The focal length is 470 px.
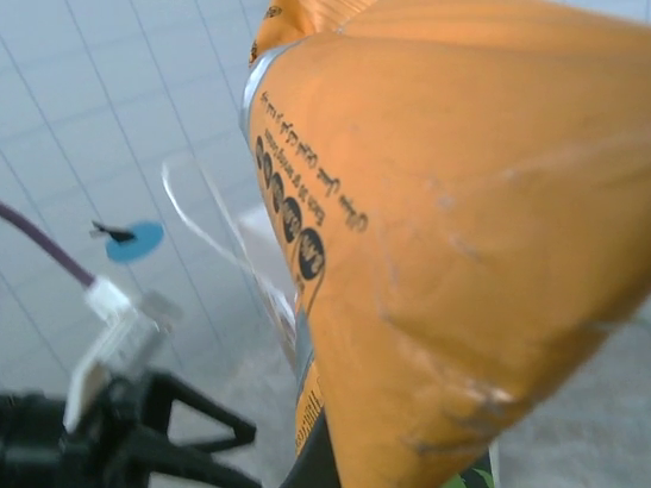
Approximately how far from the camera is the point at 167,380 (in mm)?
319

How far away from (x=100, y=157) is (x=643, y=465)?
0.697 metres

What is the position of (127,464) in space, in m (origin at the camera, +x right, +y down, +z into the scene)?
(-0.099, 0.110, 0.237)

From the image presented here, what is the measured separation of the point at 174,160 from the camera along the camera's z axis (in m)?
0.688

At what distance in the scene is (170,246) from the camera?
71.2cm

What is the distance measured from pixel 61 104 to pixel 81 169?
0.271ft

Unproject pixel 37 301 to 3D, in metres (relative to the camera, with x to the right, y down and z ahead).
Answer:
(-0.370, 0.074, 0.612)

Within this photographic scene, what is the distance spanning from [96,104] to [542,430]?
2.131ft

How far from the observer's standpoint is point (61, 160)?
0.595 metres

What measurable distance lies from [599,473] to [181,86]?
0.680 meters

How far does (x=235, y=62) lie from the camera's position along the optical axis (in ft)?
2.341

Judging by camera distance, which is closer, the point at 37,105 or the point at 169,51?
the point at 37,105

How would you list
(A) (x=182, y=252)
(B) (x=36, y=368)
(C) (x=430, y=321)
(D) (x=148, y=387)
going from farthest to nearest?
1. (A) (x=182, y=252)
2. (B) (x=36, y=368)
3. (D) (x=148, y=387)
4. (C) (x=430, y=321)

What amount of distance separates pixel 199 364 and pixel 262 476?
244mm

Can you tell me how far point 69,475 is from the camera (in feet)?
0.751

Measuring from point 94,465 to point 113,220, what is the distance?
0.475 metres

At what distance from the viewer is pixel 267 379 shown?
2.095ft

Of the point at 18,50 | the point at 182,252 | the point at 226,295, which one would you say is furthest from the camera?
the point at 226,295

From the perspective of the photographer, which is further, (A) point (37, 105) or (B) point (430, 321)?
(A) point (37, 105)

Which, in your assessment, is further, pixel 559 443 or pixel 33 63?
pixel 33 63

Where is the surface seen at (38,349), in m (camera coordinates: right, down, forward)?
(-0.376, 0.138, 0.625)

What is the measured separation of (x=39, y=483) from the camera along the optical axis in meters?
0.248

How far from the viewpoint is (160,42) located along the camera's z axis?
2.097 feet
